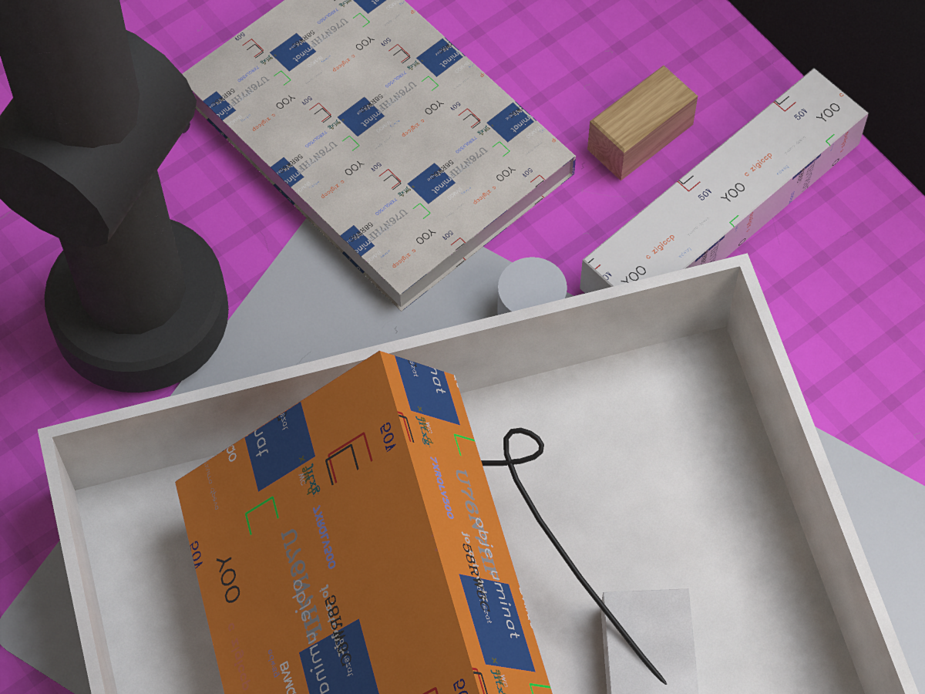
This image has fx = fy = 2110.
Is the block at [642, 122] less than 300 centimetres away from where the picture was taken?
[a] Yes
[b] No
a
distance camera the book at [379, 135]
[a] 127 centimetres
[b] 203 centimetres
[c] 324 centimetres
a
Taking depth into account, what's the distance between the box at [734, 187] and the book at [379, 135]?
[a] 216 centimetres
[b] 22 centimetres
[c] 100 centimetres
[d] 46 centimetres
b
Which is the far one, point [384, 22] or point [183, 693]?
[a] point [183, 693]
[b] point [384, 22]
b
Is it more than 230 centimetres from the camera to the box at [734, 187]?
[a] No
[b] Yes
a
